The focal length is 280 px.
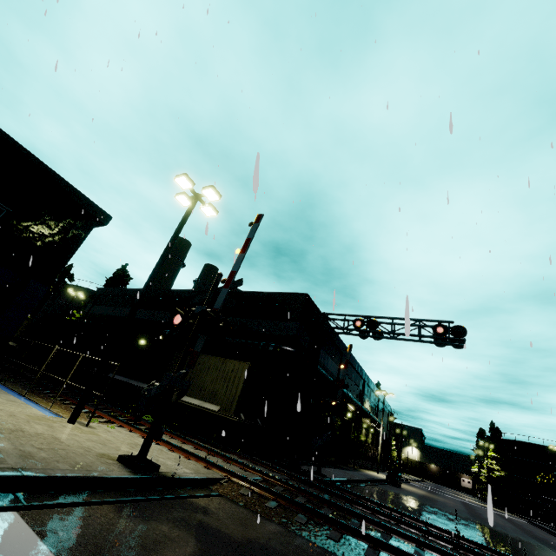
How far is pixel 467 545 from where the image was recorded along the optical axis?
9.88m

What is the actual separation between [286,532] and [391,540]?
10.7ft

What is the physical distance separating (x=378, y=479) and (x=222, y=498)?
25.8 meters

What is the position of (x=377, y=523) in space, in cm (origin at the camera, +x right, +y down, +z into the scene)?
(275, 678, 768)

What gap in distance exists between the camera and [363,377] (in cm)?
3581

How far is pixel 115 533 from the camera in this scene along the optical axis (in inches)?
153

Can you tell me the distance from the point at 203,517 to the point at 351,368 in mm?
29113

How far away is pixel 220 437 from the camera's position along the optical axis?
44.3ft

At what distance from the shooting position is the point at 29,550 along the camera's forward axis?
3053mm

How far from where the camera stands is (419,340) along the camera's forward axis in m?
15.4

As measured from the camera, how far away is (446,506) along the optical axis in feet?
79.5

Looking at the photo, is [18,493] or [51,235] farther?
[51,235]

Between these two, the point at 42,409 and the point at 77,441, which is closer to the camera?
the point at 77,441

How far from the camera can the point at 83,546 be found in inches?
134

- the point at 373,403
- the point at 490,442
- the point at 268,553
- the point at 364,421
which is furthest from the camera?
the point at 490,442

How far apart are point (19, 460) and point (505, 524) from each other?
1447 inches

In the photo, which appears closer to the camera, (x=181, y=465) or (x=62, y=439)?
(x=62, y=439)

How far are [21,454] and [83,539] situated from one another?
7.97ft

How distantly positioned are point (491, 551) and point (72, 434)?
45.4 feet

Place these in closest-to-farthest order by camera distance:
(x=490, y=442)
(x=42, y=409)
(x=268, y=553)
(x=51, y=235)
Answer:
(x=268, y=553), (x=42, y=409), (x=51, y=235), (x=490, y=442)

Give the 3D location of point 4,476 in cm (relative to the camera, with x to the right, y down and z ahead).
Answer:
(-382, 278, 389)

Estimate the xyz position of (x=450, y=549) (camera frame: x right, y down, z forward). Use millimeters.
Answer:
(5205, 8194, 8391)

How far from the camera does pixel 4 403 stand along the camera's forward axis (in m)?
8.99
